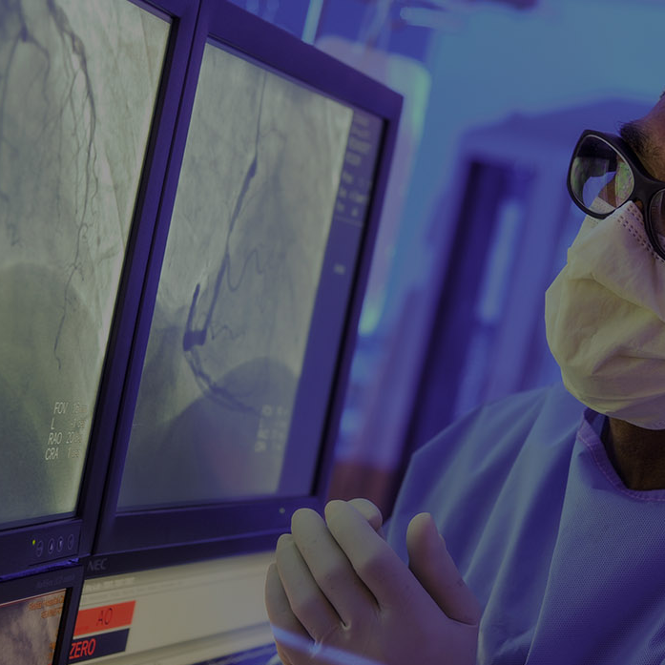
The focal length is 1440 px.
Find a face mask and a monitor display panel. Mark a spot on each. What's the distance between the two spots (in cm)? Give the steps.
Face mask: pixel (643, 327), depth ≈ 81.6 cm
Monitor display panel: pixel (249, 289), depth ≈ 80.5 cm
Gap across the image ≈ 22.3 cm
Depth gap = 81.6 − 80.5 = 1.1 cm
Distance = √(gap across the image² + depth gap²) = √(22.3² + 1.1²) = 22.3 cm
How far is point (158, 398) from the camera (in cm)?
76.4
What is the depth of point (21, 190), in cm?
66.0
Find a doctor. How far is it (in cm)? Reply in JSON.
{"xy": [664, 440], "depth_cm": 85.4}
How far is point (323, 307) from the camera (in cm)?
86.7
